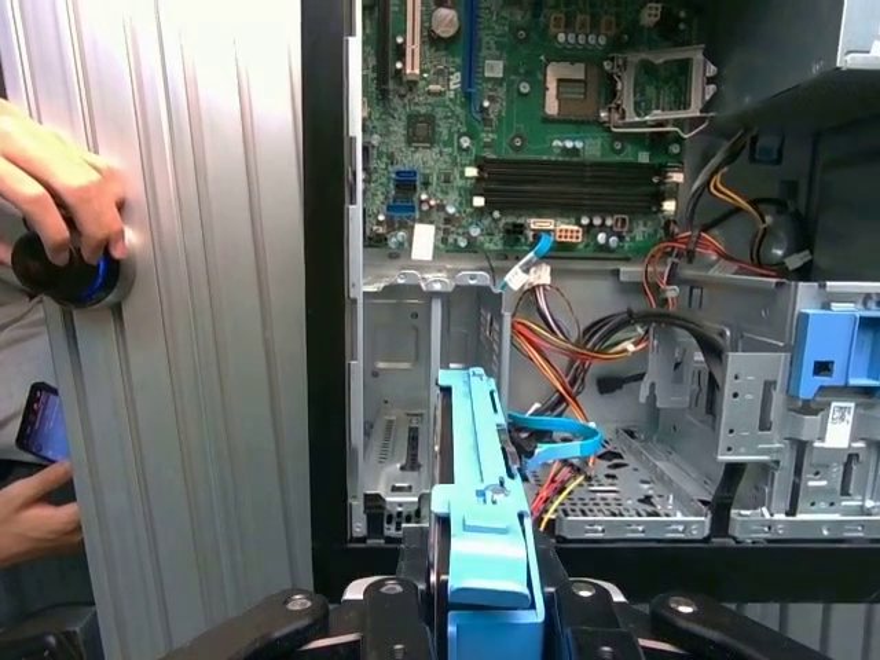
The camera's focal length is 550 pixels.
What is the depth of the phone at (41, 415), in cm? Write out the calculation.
Real span ≈ 8.5 cm
Edges: (41, 382), (41, 459)
Span in pixels = 459 - 382 = 77 px
Depth = focal length × real span / span in pixels = 550 × 8.5 / 77 = 60.7 cm
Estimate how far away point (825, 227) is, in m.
0.41
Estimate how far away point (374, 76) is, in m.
0.39
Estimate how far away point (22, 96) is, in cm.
40.3
